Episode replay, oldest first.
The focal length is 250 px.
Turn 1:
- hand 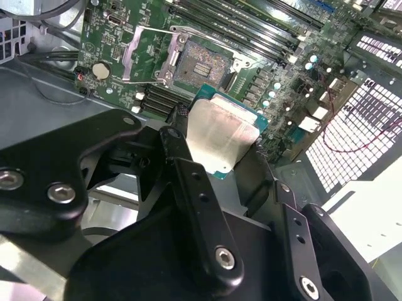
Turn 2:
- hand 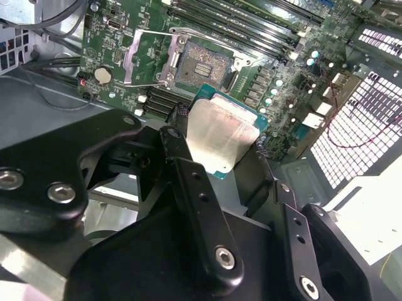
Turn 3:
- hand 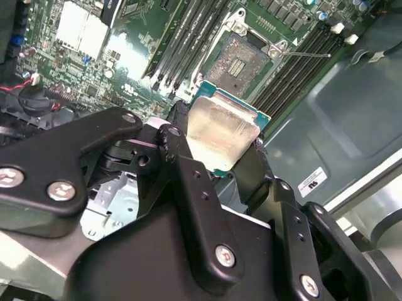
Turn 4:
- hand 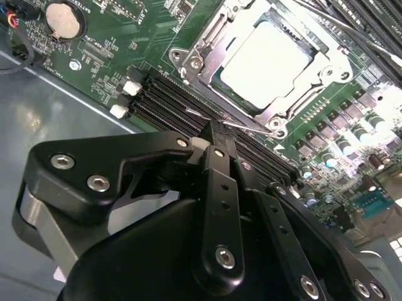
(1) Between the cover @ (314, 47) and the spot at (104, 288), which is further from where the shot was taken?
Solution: The cover @ (314, 47).
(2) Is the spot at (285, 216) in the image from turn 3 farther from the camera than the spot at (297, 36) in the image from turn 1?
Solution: No.
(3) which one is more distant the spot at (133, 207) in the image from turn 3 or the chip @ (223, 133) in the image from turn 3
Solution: The spot at (133, 207) in the image from turn 3.
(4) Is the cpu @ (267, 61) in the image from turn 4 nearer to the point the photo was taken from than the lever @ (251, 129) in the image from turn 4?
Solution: Yes.
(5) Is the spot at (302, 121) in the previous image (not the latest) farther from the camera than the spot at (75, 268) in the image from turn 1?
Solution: Yes.
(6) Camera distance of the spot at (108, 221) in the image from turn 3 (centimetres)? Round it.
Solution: 31 centimetres.
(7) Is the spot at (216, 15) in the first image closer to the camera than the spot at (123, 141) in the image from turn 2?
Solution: No.
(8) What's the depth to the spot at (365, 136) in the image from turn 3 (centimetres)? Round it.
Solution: 20 centimetres.
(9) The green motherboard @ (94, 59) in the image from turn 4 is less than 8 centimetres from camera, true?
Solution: No.
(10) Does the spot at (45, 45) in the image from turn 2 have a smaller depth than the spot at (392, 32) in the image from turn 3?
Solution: No.
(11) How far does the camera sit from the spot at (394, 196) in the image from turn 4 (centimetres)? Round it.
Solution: 18 centimetres.
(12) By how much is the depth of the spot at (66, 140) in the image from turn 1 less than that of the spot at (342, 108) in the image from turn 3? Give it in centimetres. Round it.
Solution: 16 centimetres.
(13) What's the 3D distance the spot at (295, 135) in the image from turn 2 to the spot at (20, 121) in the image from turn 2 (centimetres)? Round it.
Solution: 33 centimetres.
